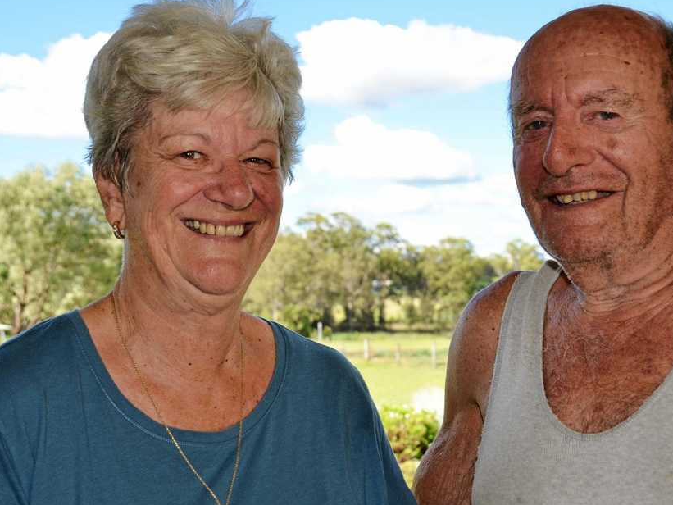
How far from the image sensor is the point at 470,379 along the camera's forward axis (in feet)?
6.86

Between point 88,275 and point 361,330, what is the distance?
13.8 meters

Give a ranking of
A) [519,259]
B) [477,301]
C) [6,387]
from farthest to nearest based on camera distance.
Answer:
[519,259], [477,301], [6,387]

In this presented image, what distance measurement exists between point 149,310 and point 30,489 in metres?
0.41

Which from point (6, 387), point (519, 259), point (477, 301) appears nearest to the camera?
point (6, 387)

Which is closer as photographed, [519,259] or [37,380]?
[37,380]

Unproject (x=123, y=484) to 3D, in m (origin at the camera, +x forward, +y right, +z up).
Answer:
(1.63, -0.39, -0.43)

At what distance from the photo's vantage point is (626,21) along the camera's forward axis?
180 cm

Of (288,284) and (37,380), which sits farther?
(288,284)

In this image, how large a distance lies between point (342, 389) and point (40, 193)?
111 ft

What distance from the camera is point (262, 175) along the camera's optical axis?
5.78 feet

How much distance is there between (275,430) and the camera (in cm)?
180

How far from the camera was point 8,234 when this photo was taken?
33.4m

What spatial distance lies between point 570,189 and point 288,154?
23.2 inches

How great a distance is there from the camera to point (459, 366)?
2.13m

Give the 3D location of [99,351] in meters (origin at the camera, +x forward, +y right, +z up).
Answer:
(1.75, -0.47, -0.20)

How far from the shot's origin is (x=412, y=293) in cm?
2613

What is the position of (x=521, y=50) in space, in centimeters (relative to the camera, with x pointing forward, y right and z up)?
(190, 41, 44)

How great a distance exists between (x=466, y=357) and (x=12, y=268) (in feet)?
112

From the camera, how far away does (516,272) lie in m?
2.17

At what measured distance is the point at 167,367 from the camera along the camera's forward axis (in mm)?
1794

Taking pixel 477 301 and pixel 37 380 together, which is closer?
pixel 37 380

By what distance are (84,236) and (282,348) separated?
113 ft
